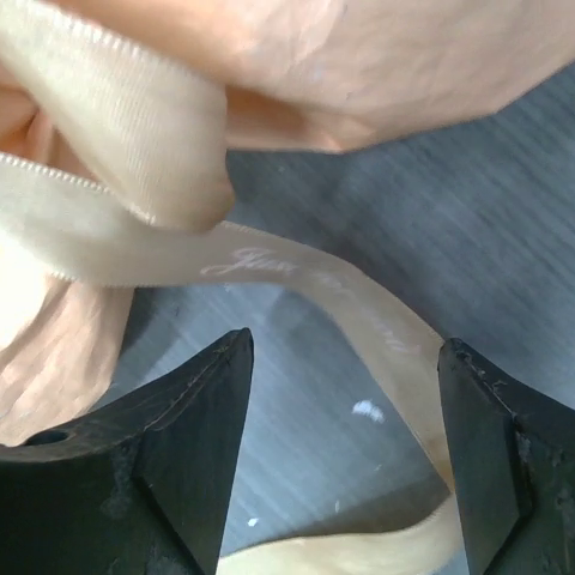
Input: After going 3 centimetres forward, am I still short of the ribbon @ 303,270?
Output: nope
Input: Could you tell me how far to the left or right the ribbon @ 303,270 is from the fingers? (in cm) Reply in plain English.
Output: Roughly 1.1 centimetres to the left for the ribbon @ 303,270.
